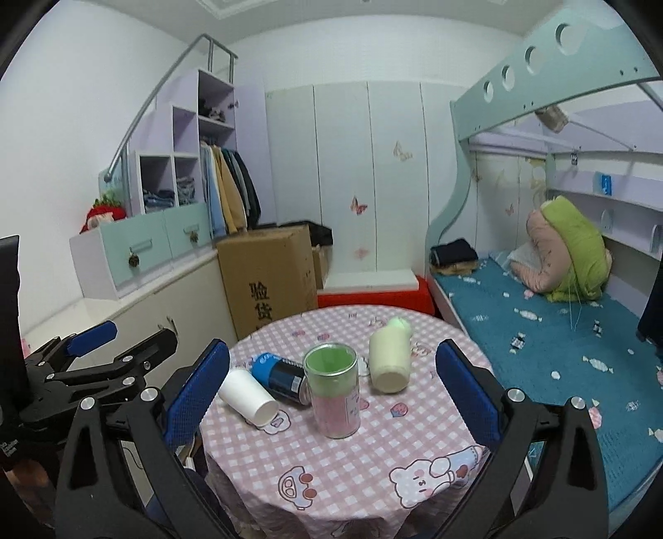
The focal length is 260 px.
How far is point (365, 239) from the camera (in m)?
1.886
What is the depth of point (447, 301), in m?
1.317
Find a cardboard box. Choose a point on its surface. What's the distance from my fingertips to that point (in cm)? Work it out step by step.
Where the fingertips would meet: pixel (333, 340), depth ≈ 12.9 cm
Cardboard box: pixel (321, 253), depth ≈ 171.7 cm
Ahead = object depth - fingertip depth = 171.7 - 12.9 = 158.8 cm
Right of the fingertips ≈ -6.6 cm
Down from the fingertips ≈ -14.4 cm
Distance = sqrt(ahead^2 + right^2 + down^2) = sqrt(158.8^2 + (-6.6)^2 + (-14.4)^2) = 159.6 cm
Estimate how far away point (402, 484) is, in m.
0.225
